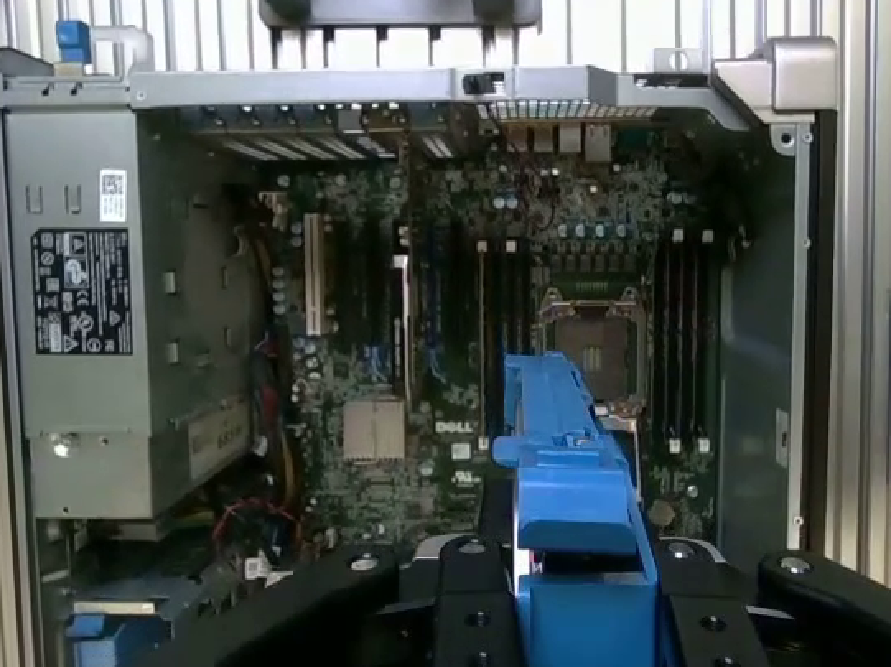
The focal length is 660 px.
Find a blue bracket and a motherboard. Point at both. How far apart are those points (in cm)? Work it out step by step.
Blue bracket: at (590, 623), depth ≈ 10.5 cm
Motherboard: at (468, 280), depth ≈ 46.9 cm
Gap in the image plane ≈ 8.0 cm
Depth gap = 46.9 − 10.5 = 36.4 cm
Straight-line distance = √(gap in the image plane² + depth gap²) = √(8.0² + 36.4²) = 37.3 cm
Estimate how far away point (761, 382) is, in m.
0.393
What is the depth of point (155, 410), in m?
0.339
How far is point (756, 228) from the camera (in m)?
0.396
